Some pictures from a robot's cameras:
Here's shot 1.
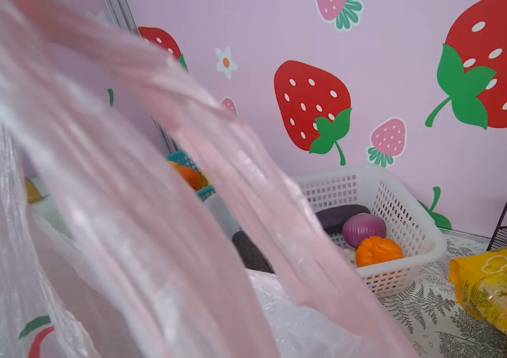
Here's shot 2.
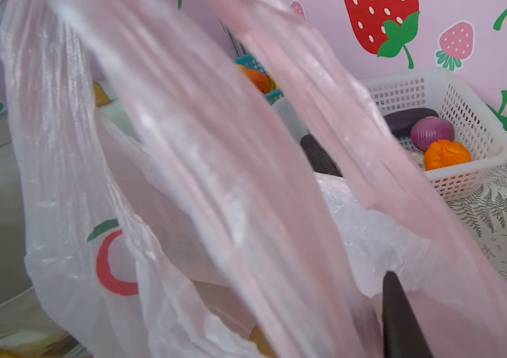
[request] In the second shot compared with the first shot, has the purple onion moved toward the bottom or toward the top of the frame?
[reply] Toward the top
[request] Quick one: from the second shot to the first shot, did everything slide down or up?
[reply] Down
